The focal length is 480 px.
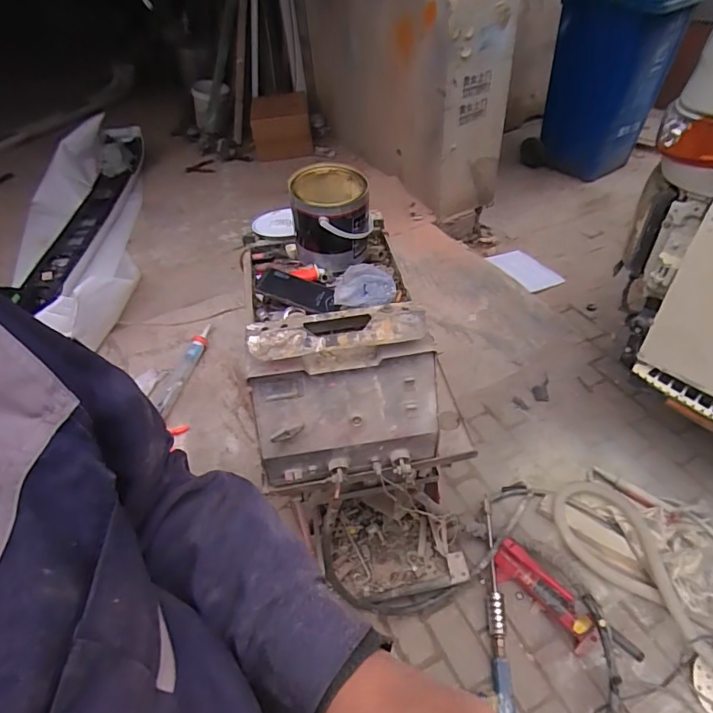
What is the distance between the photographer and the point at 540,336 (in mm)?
2020

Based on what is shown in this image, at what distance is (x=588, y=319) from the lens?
6.862ft

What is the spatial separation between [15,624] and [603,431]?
70.63 inches

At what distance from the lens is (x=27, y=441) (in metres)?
0.23

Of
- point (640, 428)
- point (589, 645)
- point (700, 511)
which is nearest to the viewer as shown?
point (589, 645)

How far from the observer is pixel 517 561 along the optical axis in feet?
4.31

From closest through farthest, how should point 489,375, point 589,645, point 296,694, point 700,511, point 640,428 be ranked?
1. point 296,694
2. point 589,645
3. point 700,511
4. point 640,428
5. point 489,375

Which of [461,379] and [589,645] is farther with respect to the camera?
[461,379]

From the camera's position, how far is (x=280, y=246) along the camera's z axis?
42.89 inches

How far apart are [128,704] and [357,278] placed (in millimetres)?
771

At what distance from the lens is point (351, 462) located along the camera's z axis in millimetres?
959

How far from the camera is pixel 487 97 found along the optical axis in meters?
2.05

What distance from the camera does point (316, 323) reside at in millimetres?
872

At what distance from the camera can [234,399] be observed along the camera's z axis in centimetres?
183.0

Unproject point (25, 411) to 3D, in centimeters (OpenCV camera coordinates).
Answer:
(-16.5, 2.7, 23.8)

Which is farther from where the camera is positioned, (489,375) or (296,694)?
(489,375)

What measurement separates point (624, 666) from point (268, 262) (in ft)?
4.35

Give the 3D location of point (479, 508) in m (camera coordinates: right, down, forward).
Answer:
(0.388, 0.477, 1.505)

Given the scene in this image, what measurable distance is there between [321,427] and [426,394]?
0.682ft

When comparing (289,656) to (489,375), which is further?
(489,375)

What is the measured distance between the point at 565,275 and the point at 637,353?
1.13m

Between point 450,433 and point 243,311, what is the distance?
119.1cm

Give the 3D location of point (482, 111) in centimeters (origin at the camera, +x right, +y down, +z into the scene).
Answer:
(55.6, -107.7, 210.4)
